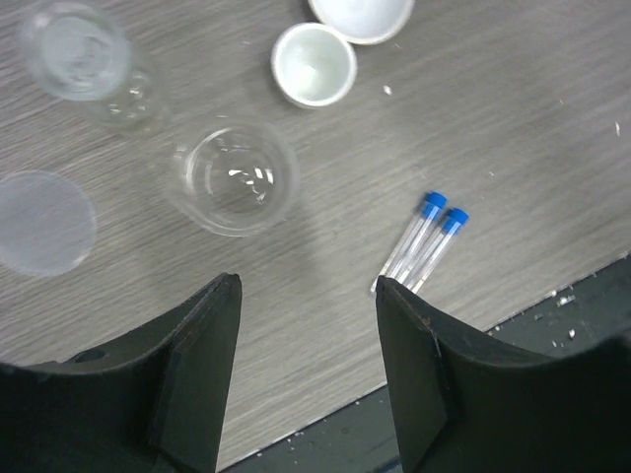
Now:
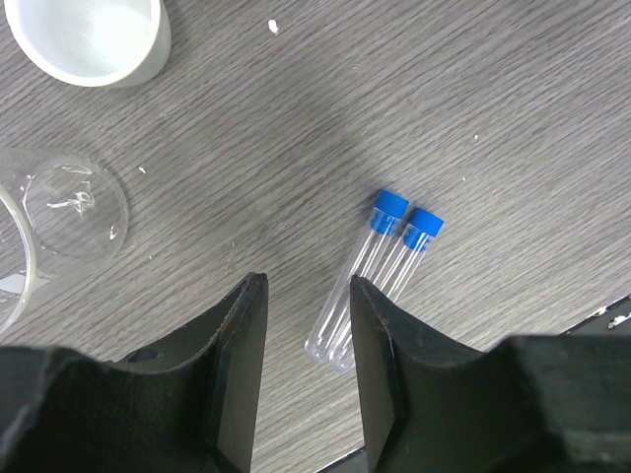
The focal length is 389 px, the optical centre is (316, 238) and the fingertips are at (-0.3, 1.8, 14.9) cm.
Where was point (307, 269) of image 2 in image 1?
[382, 242]
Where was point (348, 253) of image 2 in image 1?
[406, 234]
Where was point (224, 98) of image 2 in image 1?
[352, 125]
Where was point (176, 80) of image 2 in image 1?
[326, 110]
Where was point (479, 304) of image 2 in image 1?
[484, 280]
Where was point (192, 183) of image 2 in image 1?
[323, 175]
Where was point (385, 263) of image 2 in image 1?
[428, 242]
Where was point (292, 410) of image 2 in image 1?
[358, 342]
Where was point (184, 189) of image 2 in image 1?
[317, 178]
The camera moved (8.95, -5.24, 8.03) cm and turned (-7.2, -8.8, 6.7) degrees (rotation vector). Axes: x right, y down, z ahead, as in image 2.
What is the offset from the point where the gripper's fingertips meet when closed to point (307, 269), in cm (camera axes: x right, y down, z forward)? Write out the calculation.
In image 1: (382, 242)
Lens distortion: small
Without the rotation = (382, 242) rotated by (7.2, 8.8, -6.7) degrees = (443, 180)
Shift in x = 443 − 307 = 136 px
Pixels from centre = 443 − 316 = 127 px
Depth = (focal length × move right − pixels from centre × move ahead) / shift = (389 × 8.95 − 127 × 8.03) / 136 = (3481.55 − 1019.81) / 136 = 2461.74 / 136 = 18.1 cm
Right of the camera = (x − centre x) × depth / focal length = (307 − 316) × 18.1 / 389 = -0.4 cm
Down from the camera = (y − centre y) × depth / focal length = (269 − 238) × 18.1 / 389 = 1.4 cm
From the fingertips = (right, down, depth) − fingertips = (-0.4, 1.4, 18.1) − (-0.3, 1.8, 14.9) = (-0.1, -0.4, 3.2) cm
Between the fingers? no
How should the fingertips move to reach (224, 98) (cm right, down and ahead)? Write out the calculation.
In image 1: (352, 125)
Lens distortion: small
Without the rotation = (352, 125) rotated by (7.2, 8.8, -6.7) degrees = (399, 59)
Shift in x = 399 − 224 = 175 px
Pixels from centre = 399 − 316 = 83 px
Depth = (focal length × move right − pixels from centre × move ahead) / shift = (389 × 8.95 − 83 × 8.03) / 175 = (3481.55 − 666.49) / 175 = 2815.06 / 175 = 16.1 cm
Right of the camera = (x − centre x) × depth / focal length = (224 − 316) × 16.1 / 389 = -3.8 cm
Down from the camera = (y − centre y) × depth / focal length = (98 − 238) × 16.1 / 389 = -5.8 cm
From the fingertips = (right, down, depth) − fingertips = (-3.8, -5.8, 16.1) − (-0.3, 1.8, 14.9) = (-3.5, -7.6, 1.2) cm
Between the fingers? no
